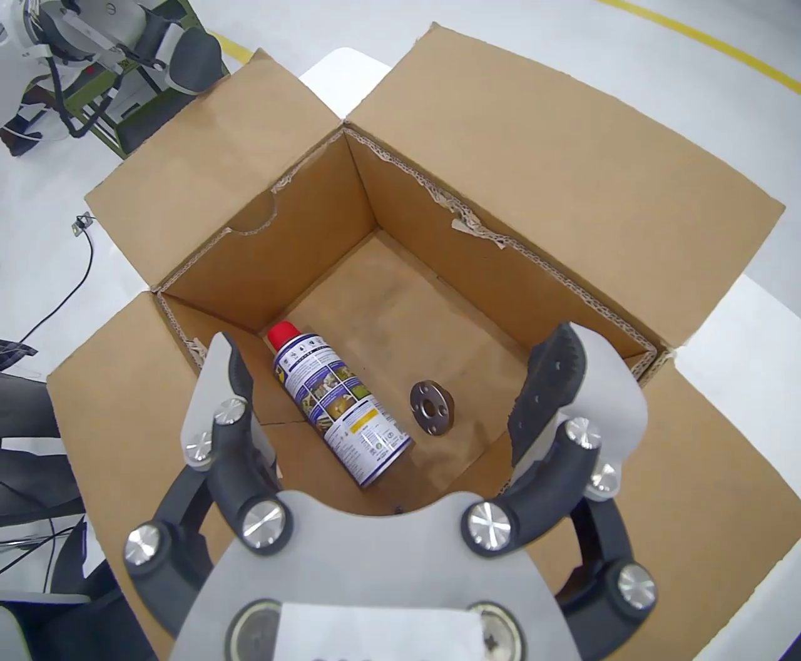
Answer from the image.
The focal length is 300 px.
Planning a pinch grasp on the spray can at pixel (341, 409): how wide is it? (in inches) About 2.5 inches
Of the small round metal flange at pixel (431, 408) and the open cardboard box at pixel (551, 176), which lies nearer to the camera? The open cardboard box
How far from the camera would you say the spray can at pixel (341, 409) is? (in inches) About 11.2 inches
